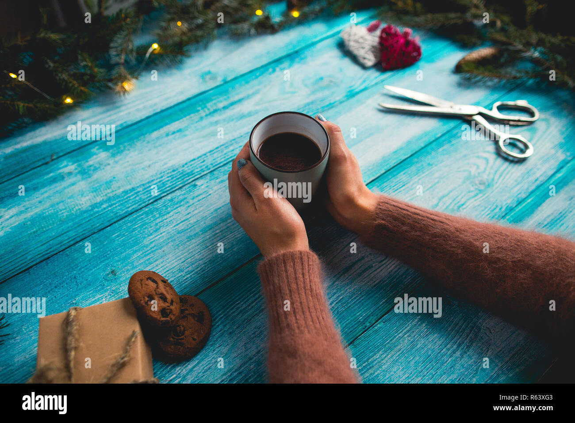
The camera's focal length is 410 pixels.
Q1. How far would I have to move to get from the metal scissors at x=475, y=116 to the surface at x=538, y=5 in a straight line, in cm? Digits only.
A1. 22.4

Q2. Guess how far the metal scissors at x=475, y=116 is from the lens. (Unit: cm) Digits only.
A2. 56.0

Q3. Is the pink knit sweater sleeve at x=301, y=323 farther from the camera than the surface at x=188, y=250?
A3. No

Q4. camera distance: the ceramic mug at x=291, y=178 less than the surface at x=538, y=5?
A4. Yes

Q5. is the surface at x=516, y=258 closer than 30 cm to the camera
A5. No

